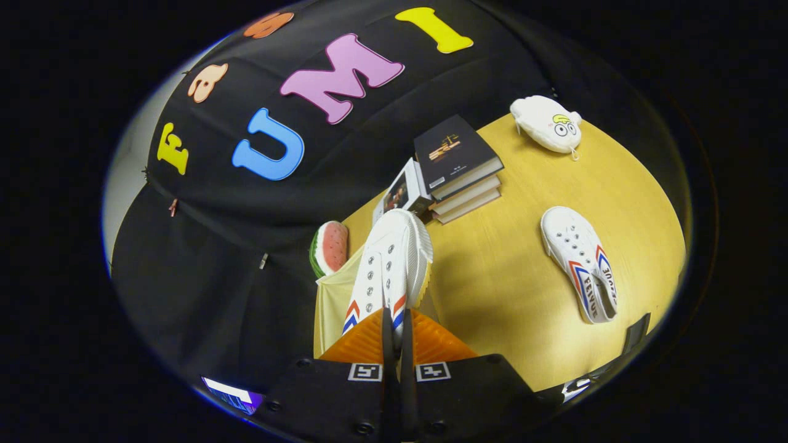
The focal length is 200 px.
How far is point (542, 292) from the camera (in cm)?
26.8
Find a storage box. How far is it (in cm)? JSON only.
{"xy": [332, 301], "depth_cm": 43.3}
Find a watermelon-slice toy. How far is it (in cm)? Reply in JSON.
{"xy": [330, 247], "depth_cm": 67.9}
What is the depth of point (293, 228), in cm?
97.8
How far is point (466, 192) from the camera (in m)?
0.405
